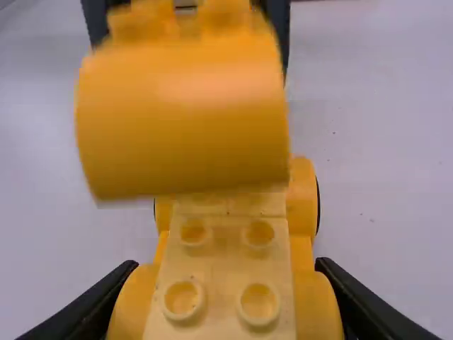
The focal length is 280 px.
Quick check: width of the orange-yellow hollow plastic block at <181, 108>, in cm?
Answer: Around 3.1 centimeters across.
